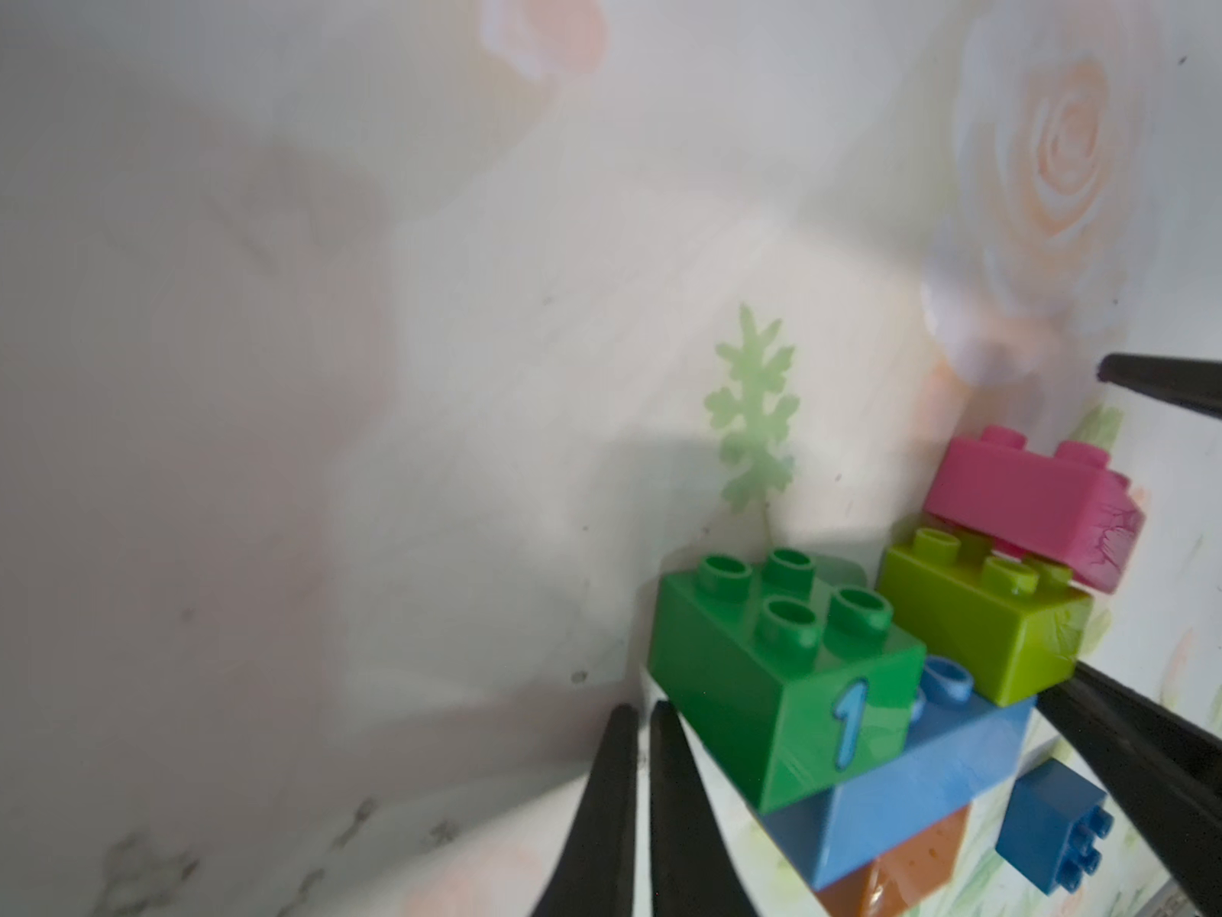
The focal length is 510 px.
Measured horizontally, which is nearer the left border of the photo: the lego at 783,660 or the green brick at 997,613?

The lego.

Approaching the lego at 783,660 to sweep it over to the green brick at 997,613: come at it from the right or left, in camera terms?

Left.

